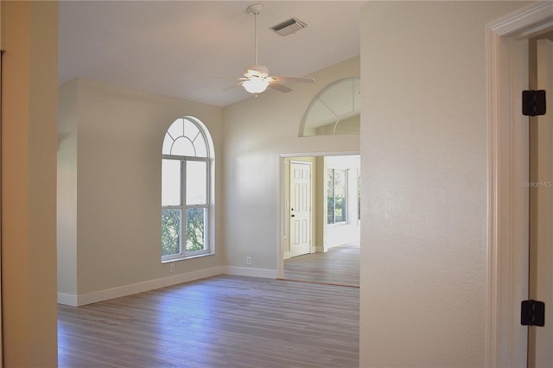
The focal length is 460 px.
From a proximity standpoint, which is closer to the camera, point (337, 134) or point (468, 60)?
point (468, 60)

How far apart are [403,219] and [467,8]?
0.99 meters

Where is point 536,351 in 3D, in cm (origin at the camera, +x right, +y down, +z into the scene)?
(102, 66, 179)

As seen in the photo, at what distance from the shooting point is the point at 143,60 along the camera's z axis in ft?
18.8

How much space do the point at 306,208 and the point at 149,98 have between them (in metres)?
4.85

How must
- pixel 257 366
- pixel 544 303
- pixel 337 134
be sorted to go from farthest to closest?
pixel 337 134, pixel 257 366, pixel 544 303

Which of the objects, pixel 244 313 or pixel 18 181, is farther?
pixel 244 313

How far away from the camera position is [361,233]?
7.94 ft

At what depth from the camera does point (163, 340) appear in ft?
14.8

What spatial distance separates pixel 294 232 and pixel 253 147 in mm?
2826

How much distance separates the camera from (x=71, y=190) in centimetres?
586

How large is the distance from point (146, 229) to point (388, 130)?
524cm

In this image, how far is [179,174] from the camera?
7.61m

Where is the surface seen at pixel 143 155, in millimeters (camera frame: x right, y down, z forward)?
(-1979, -419, 6789)

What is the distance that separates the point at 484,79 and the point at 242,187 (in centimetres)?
649

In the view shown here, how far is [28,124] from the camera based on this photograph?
2105 millimetres

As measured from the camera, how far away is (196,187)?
7934 mm

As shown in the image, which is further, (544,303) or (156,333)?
(156,333)

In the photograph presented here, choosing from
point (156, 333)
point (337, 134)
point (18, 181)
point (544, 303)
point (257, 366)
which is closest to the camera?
point (544, 303)

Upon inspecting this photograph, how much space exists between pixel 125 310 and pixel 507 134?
5.08 metres

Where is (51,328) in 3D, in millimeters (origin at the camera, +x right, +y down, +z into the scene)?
(-1081, 695, 2186)

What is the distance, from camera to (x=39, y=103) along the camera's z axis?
2.14 metres

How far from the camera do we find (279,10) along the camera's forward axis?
4.98 m
